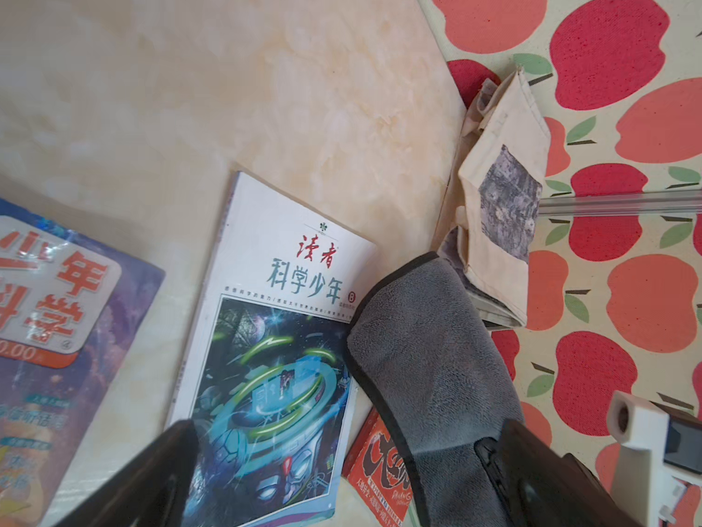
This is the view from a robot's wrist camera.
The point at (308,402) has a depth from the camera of 28.9 cm.
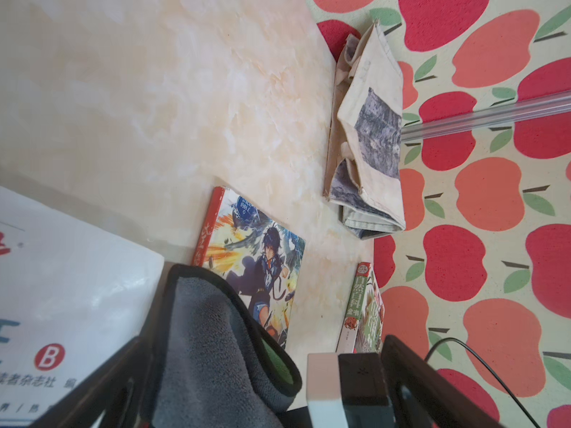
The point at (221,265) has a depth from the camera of 21.3 cm.
